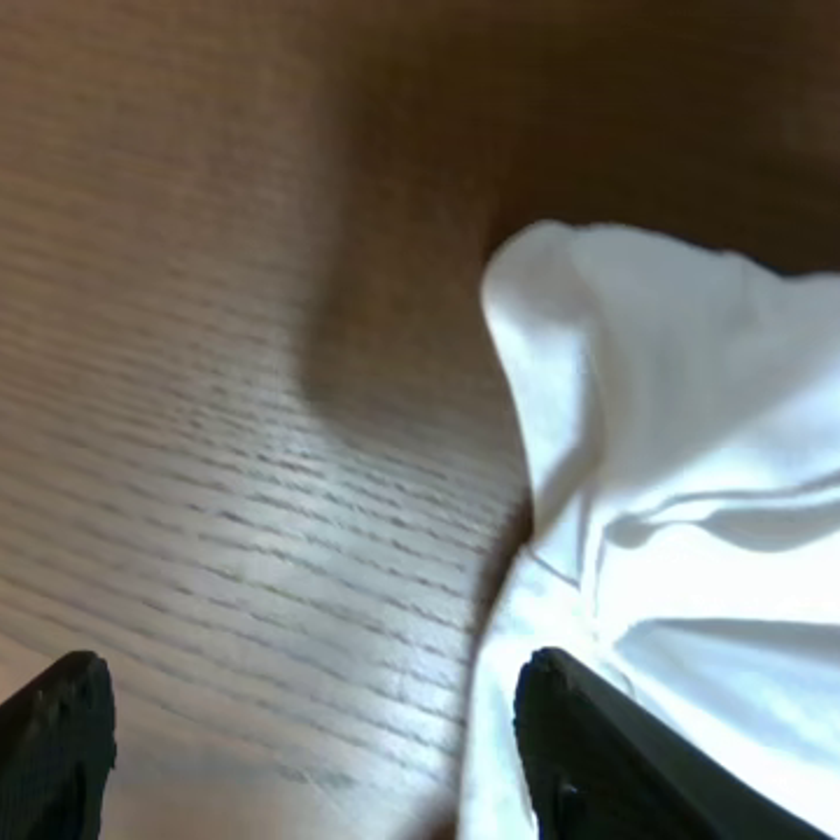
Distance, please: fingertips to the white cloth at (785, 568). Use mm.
96 mm
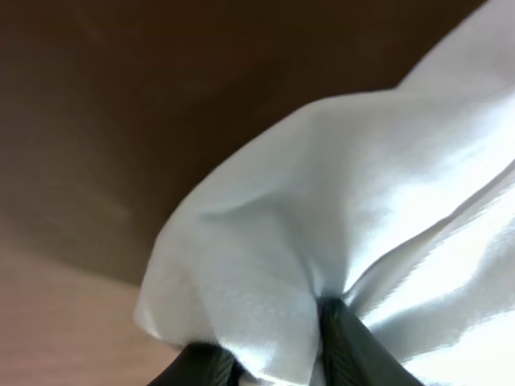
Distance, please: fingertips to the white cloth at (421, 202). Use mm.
48 mm
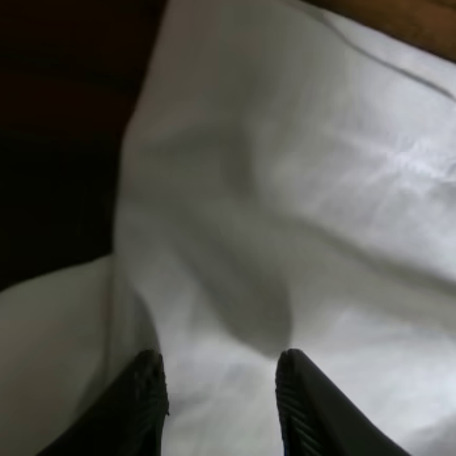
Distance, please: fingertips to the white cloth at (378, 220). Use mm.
56 mm
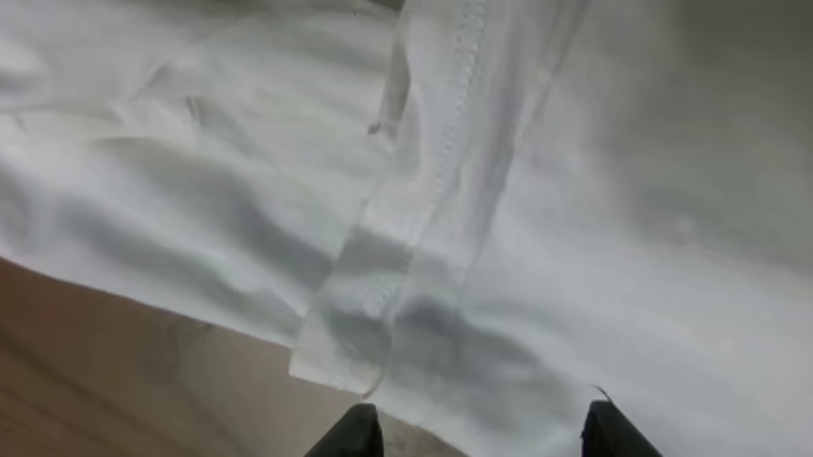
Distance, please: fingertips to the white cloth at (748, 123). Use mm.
151 mm
